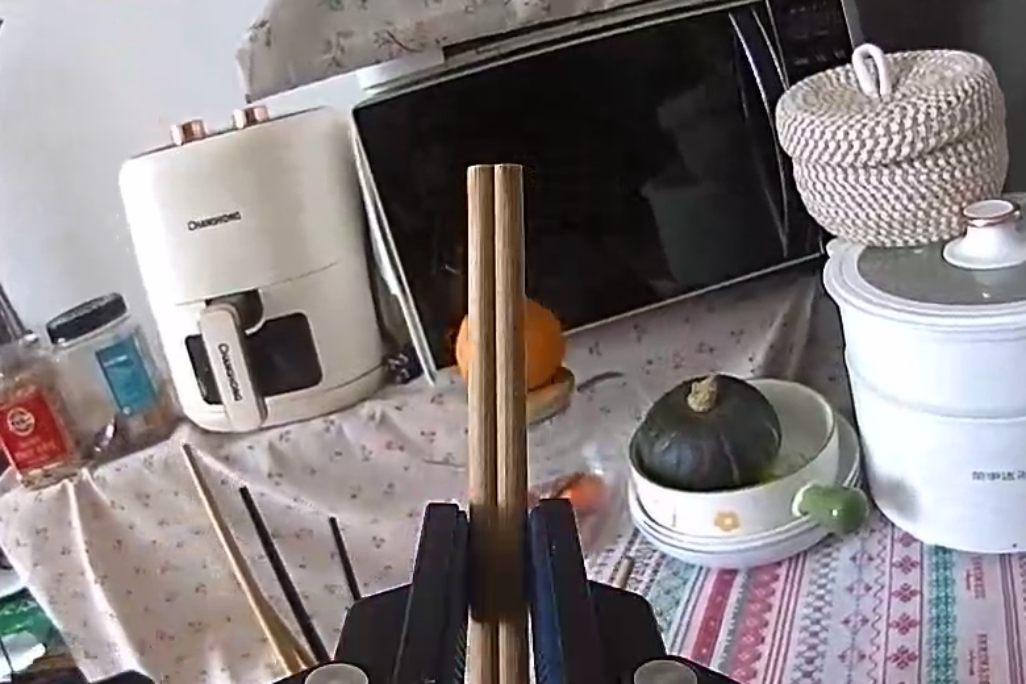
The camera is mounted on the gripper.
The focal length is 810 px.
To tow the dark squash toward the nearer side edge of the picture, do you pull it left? No
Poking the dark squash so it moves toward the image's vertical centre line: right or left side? Right
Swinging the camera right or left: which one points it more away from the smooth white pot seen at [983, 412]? Left
